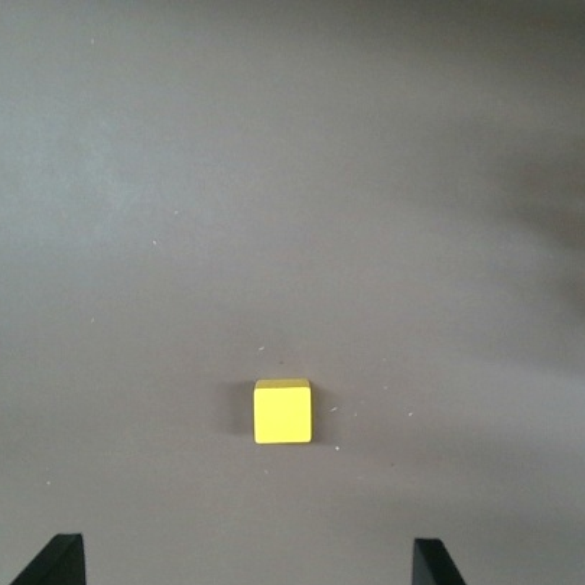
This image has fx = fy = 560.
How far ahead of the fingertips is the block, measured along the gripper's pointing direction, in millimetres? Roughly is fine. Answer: It's 323 millimetres.
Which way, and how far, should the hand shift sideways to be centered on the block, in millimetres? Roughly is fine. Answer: It's 6 millimetres right.
